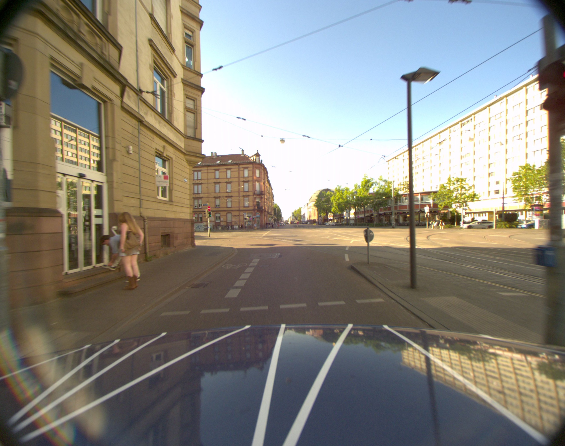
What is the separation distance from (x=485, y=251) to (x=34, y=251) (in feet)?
66.0

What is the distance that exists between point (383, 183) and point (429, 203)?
10.9 metres

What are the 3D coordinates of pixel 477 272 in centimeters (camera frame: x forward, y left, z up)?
(714, -698, -171)

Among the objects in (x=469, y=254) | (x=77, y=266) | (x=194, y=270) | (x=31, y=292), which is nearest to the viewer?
(x=31, y=292)

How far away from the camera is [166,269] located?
22.8 ft

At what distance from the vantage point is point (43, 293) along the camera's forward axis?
12.1ft

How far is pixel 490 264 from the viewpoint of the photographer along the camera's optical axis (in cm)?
857

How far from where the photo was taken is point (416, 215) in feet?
153

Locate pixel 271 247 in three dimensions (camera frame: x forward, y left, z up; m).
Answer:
(12.45, 0.75, -1.41)

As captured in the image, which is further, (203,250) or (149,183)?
(203,250)

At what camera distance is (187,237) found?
37.0 ft

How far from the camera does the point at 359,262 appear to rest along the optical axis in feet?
30.1

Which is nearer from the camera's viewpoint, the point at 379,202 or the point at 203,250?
the point at 203,250

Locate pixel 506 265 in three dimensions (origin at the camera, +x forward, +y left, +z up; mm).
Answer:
(8462, -9482, -1705)

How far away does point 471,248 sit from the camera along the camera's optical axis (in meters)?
14.3

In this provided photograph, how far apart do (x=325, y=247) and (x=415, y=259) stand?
615 cm

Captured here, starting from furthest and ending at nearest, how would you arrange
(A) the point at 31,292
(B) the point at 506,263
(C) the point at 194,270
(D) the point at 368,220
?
(D) the point at 368,220
(B) the point at 506,263
(C) the point at 194,270
(A) the point at 31,292

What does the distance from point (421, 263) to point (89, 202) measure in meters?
12.3

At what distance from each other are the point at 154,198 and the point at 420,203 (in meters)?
52.8

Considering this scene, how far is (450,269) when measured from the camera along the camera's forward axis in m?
7.57

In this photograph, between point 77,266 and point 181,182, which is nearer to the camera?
point 77,266

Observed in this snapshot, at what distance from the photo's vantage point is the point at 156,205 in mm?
8634

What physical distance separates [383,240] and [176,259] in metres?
19.2
